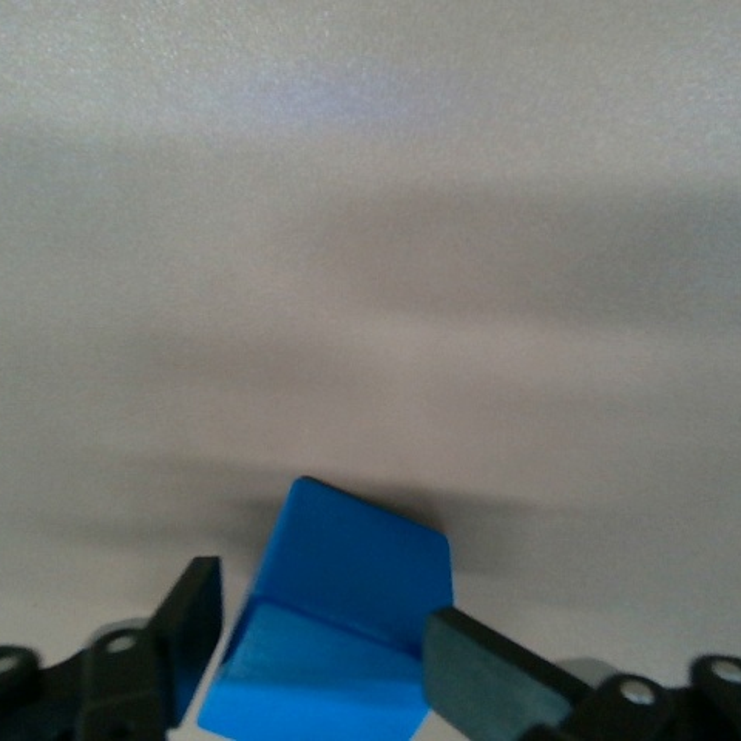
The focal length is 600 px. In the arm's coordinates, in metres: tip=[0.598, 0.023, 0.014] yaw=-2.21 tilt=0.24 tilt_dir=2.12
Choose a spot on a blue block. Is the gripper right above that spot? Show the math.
Blue block: at (321, 659)
Where the gripper would land: (336, 590)
Gap right in the picture ≈ 0.002 m
Gap up in the picture ≈ 0.012 m (measured in the arm's xy plane; from this camera angle, the point appears below the landing spot)
Picture right, in the arm's axes = (cos(yaw), sin(yaw)) = (cos(-2.21), sin(-2.21)) = (-0.597, -0.803)
Picture up, in the arm's axes = (-sin(yaw), cos(yaw)) = (0.803, -0.597)
Move = gap right * picture right + gap up * picture up = 0.002 * (-0.597, -0.803) + 0.012 * (0.803, -0.597) = (0.008, -0.009) m
Target = tip + move = (0.598, 0.023) + (0.008, -0.009) = (0.606, 0.014) m
Distance to move = sqrt(0.008^2 + (-0.009)^2) = 0.012 m
Lined up (within 0.02 m)? 0.012 < 0.02, so yes
